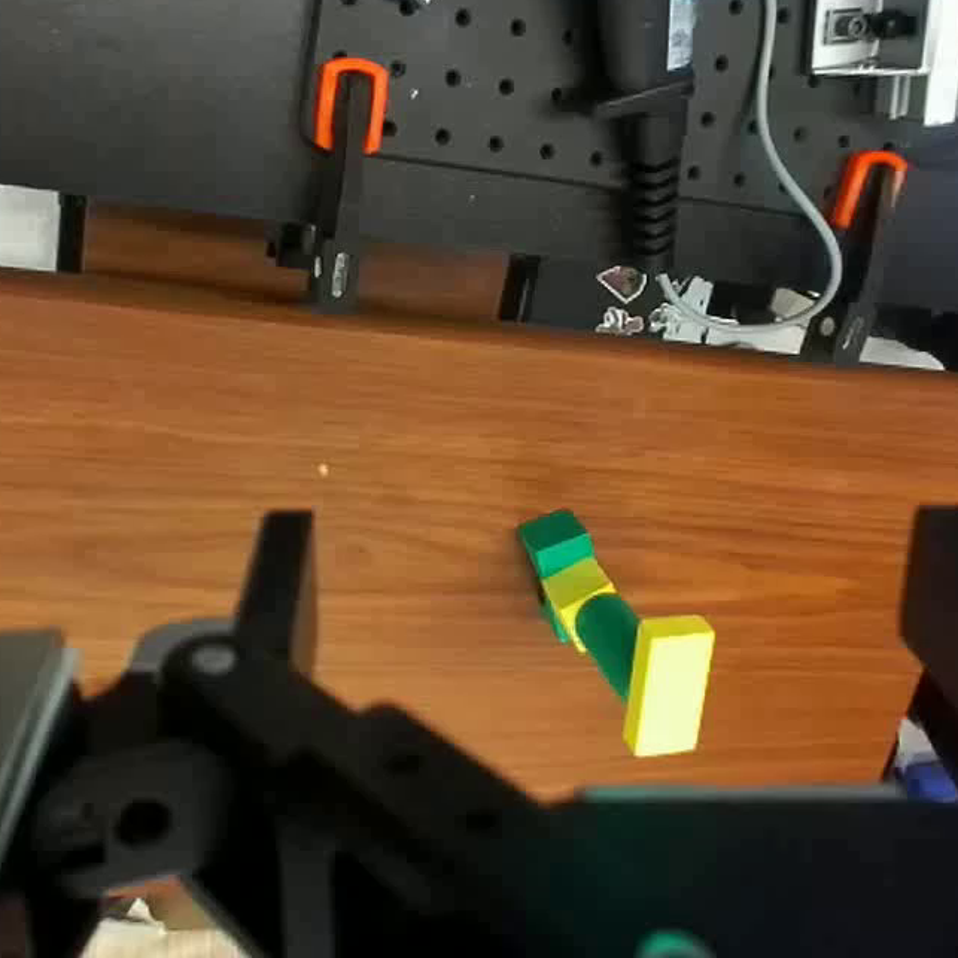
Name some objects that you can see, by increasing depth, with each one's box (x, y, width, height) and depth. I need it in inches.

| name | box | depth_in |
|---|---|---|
| green and yellow toy | [517, 510, 197, 247] | 18.2 |
| orange and black clamp | [296, 57, 93, 256] | 18.3 |
| orange and black clamp | [800, 149, 107, 216] | 21.7 |

